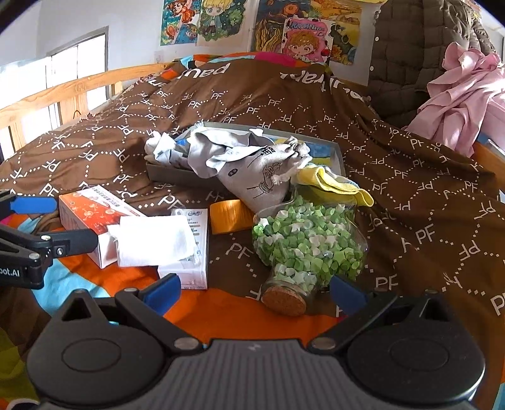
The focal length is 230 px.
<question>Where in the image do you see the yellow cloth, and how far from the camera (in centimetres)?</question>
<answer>334,184, 26.9 cm</answer>
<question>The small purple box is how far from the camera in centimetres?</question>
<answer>Small purple box not visible.</answer>
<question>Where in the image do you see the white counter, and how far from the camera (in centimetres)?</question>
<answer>Not in the image.</answer>
